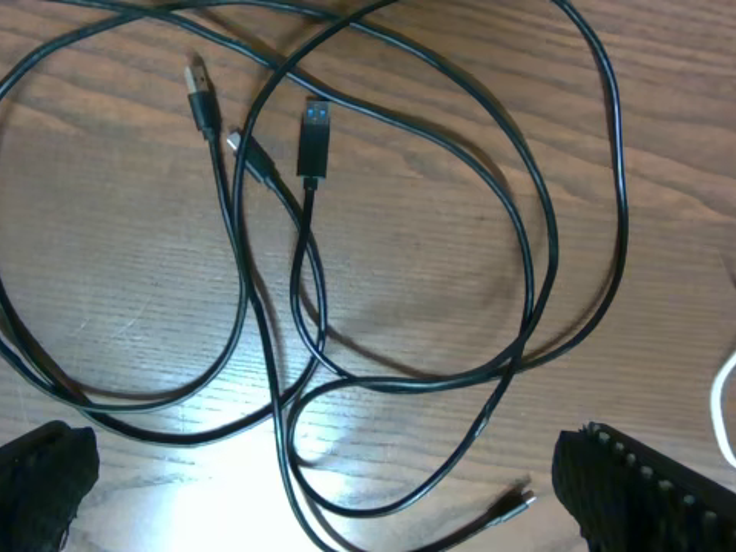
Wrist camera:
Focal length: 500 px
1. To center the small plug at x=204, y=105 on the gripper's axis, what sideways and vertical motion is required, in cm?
left by 6.1 centimetres and up by 4.0 centimetres
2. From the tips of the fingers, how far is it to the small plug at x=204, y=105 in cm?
approx. 20.1 centimetres
